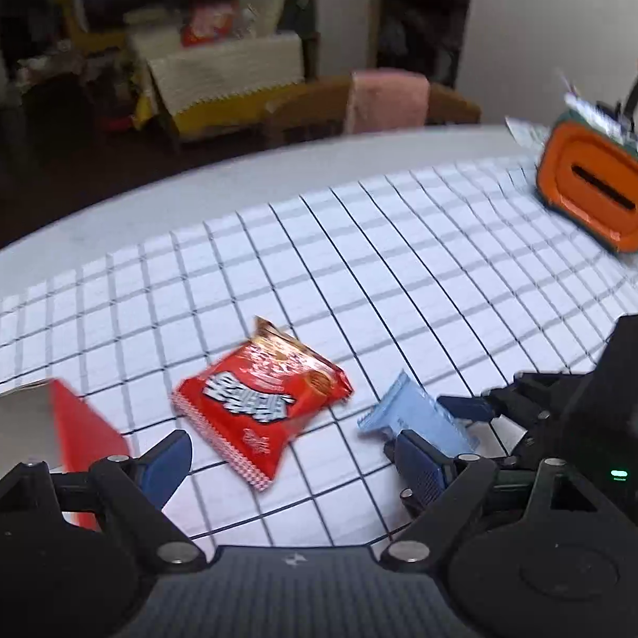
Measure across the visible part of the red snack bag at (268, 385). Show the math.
Actual size ≈ 10.0 cm
Edge pixels: (214, 446), (304, 345)
Size in pixels = √((304 - 214)² + (446 - 345)²) = 135 px
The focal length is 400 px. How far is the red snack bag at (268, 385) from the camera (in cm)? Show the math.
Depth = focal length · actual size / size in pixels = 400 · 10.0 / 135 = 29.6 cm
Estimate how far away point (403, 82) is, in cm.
61.1
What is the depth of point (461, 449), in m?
0.270
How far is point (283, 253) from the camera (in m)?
0.393
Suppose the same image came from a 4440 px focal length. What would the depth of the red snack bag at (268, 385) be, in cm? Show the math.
Depth = focal length · actual size / size in pixels = 4440 · 10.0 / 135 = 328.9 cm
